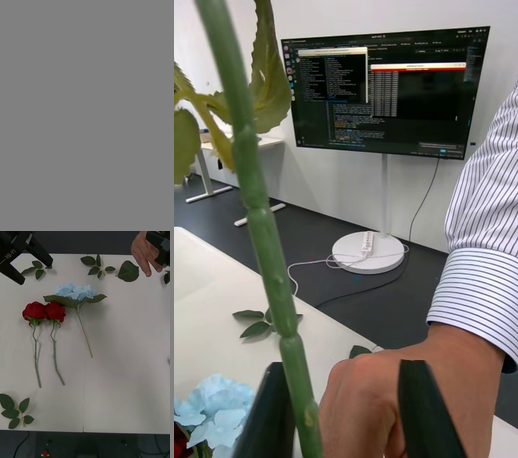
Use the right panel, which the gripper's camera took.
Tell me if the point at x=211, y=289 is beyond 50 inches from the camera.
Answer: No
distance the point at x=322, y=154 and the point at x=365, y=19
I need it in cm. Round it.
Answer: Around 97 centimeters
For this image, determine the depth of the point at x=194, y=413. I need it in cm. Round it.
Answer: Around 32 centimeters
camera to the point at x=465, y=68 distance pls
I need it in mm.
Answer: Around 1377 millimeters
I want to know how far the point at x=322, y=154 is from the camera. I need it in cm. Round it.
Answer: Around 232 centimeters
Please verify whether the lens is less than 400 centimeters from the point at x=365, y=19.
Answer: Yes
